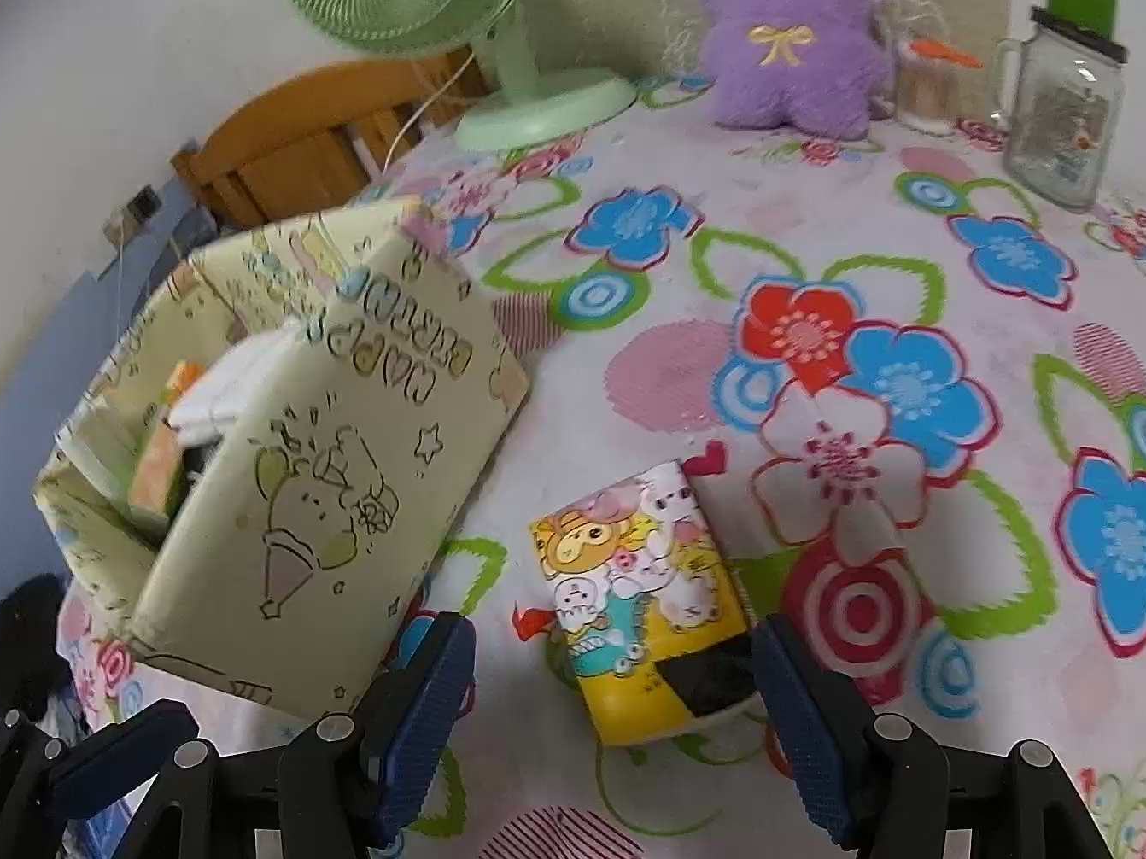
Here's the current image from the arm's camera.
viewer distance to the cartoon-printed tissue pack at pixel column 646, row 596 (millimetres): 140
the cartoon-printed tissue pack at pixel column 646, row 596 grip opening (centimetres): 4.9
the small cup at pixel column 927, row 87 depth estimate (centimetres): 25.1
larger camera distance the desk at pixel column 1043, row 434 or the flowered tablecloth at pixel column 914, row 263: flowered tablecloth
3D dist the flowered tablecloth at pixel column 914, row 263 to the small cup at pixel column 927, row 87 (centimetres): 20.8
